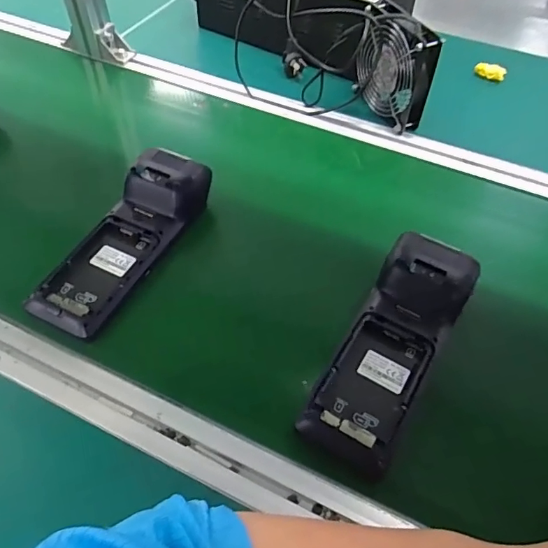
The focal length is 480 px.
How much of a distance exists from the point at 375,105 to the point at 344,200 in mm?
129

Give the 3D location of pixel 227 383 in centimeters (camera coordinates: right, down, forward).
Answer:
(-5.1, 12.1, 53.0)

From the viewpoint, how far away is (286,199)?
0.680m

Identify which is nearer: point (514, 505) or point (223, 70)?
point (514, 505)

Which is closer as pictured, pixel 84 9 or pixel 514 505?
pixel 514 505

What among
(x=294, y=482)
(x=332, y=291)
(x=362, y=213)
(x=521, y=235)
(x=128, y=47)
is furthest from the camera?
(x=128, y=47)

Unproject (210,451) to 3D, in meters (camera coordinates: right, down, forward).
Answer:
(-0.051, 0.142, 0.386)

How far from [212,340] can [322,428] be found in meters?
0.204

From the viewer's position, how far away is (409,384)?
405 millimetres

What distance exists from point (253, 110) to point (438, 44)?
24.9cm

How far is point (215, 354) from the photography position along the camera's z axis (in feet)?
1.779

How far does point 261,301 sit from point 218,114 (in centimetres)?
29.3

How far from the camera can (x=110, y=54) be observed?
0.699 meters

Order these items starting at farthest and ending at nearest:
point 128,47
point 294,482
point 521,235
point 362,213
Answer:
point 128,47, point 362,213, point 521,235, point 294,482

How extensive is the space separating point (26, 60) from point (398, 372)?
714mm

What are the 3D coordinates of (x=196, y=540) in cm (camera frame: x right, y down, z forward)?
(-4.4, 15.2, 27.4)

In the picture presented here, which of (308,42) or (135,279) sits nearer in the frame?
(135,279)

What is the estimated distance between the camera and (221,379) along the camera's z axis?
53.2 cm

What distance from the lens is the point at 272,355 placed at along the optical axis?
520 millimetres

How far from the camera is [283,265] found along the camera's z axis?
53.4 cm

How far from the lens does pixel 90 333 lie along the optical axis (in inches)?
17.17

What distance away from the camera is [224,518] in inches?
11.70

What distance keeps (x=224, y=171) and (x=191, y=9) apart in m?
0.303
